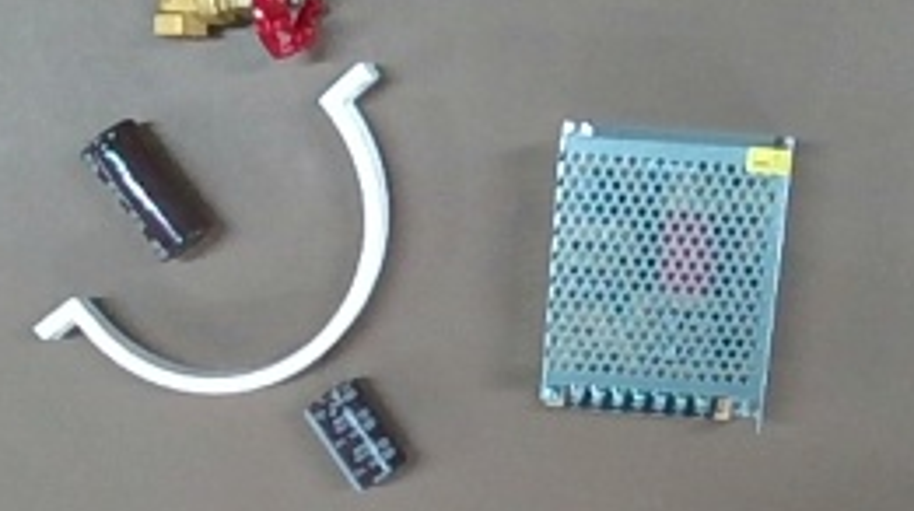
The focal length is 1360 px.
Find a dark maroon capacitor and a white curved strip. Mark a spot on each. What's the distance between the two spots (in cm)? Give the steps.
Dark maroon capacitor: at (127, 155), depth ≈ 61.2 cm
White curved strip: at (82, 313), depth ≈ 63.0 cm
Difference across the image ≈ 7.4 cm
Depth difference = 63.0 - 61.2 = 1.8 cm
Total distance = sqrt(difference across the image^2 + depth difference^2) = sqrt(7.4^2 + 1.8^2) = 7.6 cm
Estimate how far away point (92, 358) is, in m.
0.657
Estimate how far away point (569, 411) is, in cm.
64.5
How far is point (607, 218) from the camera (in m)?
0.589
